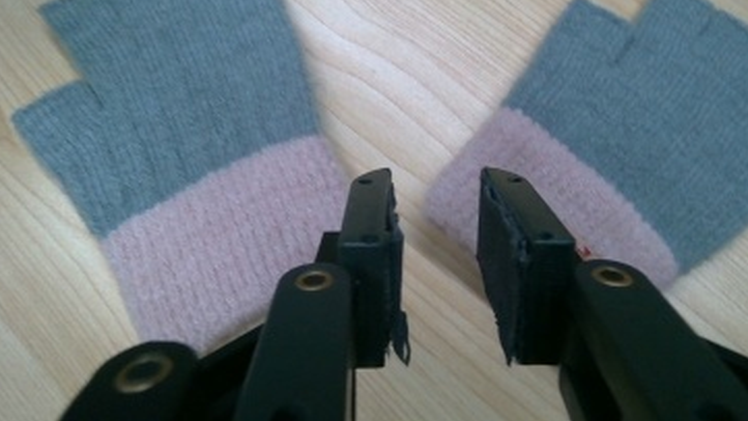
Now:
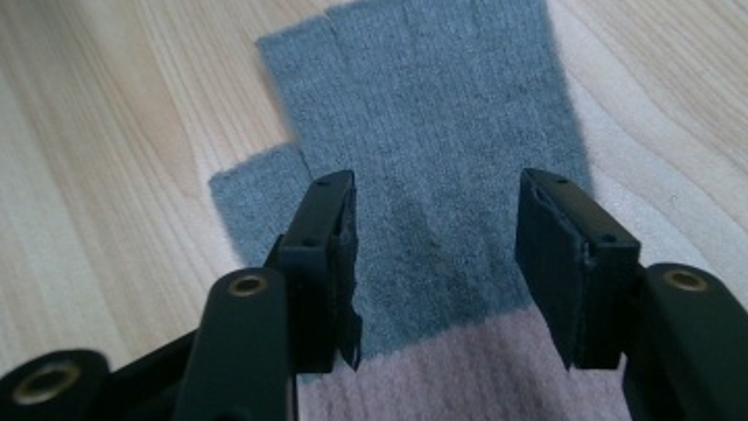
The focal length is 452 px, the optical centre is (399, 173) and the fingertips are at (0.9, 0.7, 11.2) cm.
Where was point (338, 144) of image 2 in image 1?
[116, 72]
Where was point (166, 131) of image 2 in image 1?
out of view
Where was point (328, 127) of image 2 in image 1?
[107, 62]
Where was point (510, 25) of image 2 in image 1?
out of view
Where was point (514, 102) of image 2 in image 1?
[247, 23]
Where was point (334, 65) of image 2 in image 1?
[108, 17]
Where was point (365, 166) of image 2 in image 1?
[137, 83]
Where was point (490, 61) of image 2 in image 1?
out of view
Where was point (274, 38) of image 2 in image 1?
[53, 3]
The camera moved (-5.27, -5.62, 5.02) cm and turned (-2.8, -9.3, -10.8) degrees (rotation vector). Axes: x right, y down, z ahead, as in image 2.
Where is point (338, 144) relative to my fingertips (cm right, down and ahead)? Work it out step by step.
Match in image 1: (116, 72)
Lens distortion: small
Corrected for the turn = (116, 72) rotated by (2.8, 9.3, 10.8) degrees = (230, 16)
Shift in y = 16 − 144 = -128 px
Pixels from centre = 16 − 173 = -157 px
Depth = (focal length × move down − pixels from centre × move ahead) ÷ shift = (452 × (-5.62) − (-157) × 5.02) ÷ (-128) = (-2540.24 − (-788.14)) ÷ (-128) = -1752.1 ÷ (-128) = 13.7 cm
Right of the camera = (x − centre x) × depth ÷ focal length = (338 − 399) × 13.7 ÷ 452 = -1.8 cm
Down from the camera = (y − centre y) × depth ÷ focal length = (144 − 173) × 13.7 ÷ 452 = -0.9 cm
Offset = (right, down, depth) − fingertips = (-1.8, -0.9, 13.7) − (0.9, 0.7, 11.2) = (-2.7, -1.6, 2.5) cm
Would closing now pinch that exact spot? no
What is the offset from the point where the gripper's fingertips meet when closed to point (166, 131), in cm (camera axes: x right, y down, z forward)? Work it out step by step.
Match in image 1: out of view, so can't triangulate
Depth by eye ≈ 14.8 cm
Right of the camera = (x − centre x) × depth ÷ focal length = (166 − 399) × 14.8 ÷ 452 = -7.6 cm
Down from the camera = (y − centre y) × depth ÷ focal length = (131 − 173) × 14.8 ÷ 452 = -1.4 cm
Offset = (right, down, depth) − fingertips = (-7.6, -1.4, 14.8) − (0.9, 0.7, 11.2) = (-8.5, -2.1, 3.6) cm
Would closing now pinch that exact spot? no
